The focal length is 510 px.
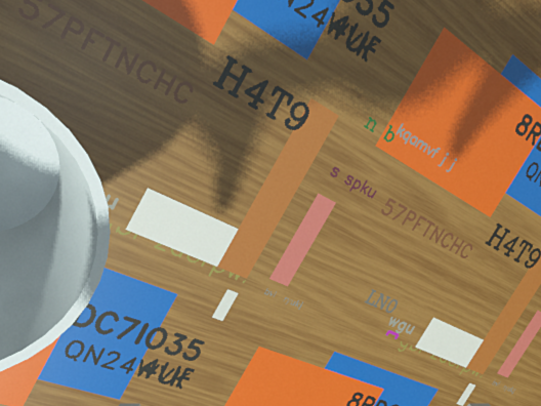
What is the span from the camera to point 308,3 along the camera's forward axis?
20.8 centimetres

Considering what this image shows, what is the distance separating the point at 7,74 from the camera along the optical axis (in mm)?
182

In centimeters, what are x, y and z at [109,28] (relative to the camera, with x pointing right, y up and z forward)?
(-5.9, 6.4, 18.8)

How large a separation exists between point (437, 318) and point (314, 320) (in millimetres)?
76

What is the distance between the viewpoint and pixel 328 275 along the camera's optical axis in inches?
9.91

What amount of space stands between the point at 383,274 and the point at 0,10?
0.202 m

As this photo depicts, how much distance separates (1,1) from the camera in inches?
6.88

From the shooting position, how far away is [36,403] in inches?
8.75

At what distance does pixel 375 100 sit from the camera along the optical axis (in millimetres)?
231

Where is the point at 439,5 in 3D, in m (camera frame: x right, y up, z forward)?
(0.076, 0.088, 0.227)

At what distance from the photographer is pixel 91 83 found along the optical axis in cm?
19.1

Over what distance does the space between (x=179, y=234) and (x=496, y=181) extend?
168 mm

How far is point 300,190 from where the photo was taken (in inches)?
9.16

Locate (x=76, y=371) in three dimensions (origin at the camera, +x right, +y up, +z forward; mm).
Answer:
(-85, -74, 224)

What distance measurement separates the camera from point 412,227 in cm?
26.0
